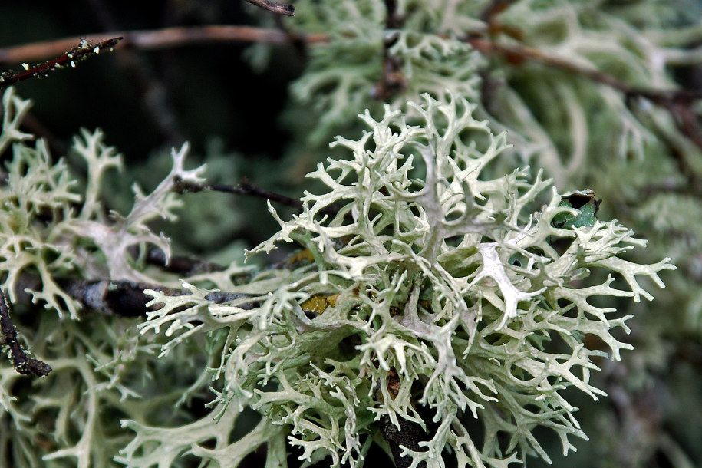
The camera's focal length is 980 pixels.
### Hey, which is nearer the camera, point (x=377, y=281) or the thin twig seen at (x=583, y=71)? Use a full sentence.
Between the thin twig seen at (x=583, y=71) and point (x=377, y=281), the nearer to the camera turns out to be point (x=377, y=281).

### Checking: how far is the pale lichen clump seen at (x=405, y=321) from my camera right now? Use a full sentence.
The z-distance from the camera to the pale lichen clump seen at (x=405, y=321) is 11.6 centimetres.

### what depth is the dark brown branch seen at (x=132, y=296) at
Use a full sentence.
Along the camera's viewing axis, the dark brown branch seen at (x=132, y=296) is 12.7 centimetres out.

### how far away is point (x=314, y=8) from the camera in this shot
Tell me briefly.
Looking through the camera, point (x=314, y=8) is about 16.4 centimetres away.

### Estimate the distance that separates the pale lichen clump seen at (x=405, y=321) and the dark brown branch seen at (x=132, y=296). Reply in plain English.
Straight-line distance, the pale lichen clump seen at (x=405, y=321) to the dark brown branch seen at (x=132, y=296): 3.7 centimetres.

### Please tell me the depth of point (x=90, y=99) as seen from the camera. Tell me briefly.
The camera sees point (x=90, y=99) at a depth of 20.0 centimetres.

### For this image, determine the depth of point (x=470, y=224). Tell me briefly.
Point (x=470, y=224) appears at a camera distance of 11.2 centimetres.

